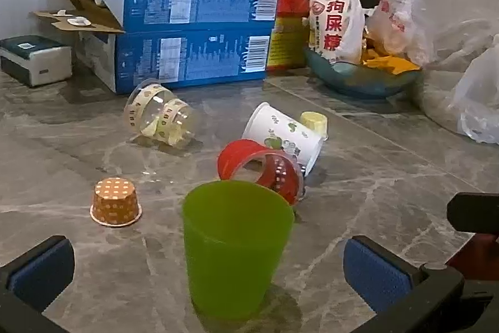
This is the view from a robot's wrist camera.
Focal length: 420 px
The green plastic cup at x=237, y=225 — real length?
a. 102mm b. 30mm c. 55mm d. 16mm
a. 102mm
